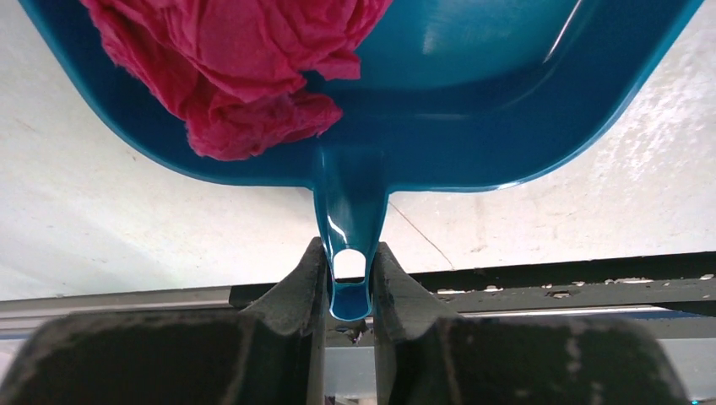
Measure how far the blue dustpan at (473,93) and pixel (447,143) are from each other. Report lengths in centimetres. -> 1.6
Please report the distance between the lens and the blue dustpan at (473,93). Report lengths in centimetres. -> 10.2
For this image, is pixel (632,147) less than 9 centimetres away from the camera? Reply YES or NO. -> NO
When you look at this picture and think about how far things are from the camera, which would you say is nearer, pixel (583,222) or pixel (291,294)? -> pixel (291,294)
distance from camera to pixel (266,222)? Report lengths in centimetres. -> 16.5
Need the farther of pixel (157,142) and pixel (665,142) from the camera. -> pixel (665,142)
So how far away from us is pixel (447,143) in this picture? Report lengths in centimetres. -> 10.5
